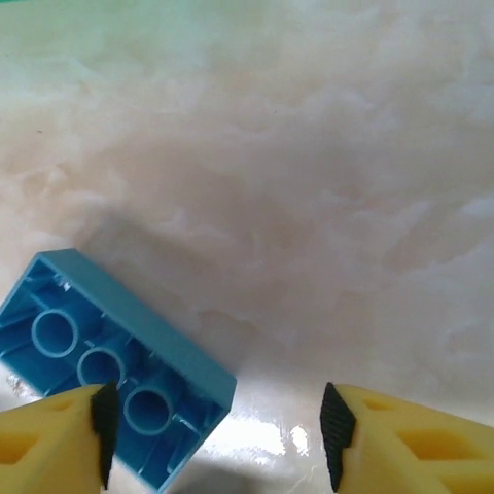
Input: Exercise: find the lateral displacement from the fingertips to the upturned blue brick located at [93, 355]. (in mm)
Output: 34 mm to the left
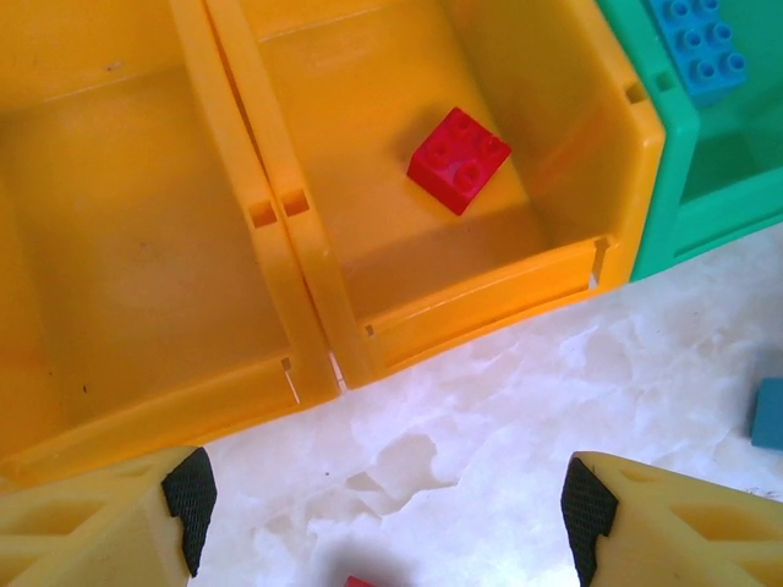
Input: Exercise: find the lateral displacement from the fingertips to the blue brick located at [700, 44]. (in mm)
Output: 144 mm to the right
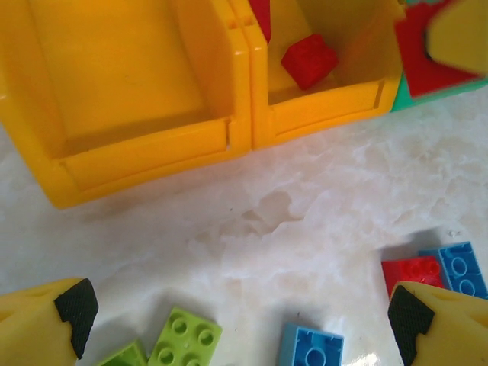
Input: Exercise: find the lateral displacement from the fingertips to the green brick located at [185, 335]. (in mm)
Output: 31 mm to the left
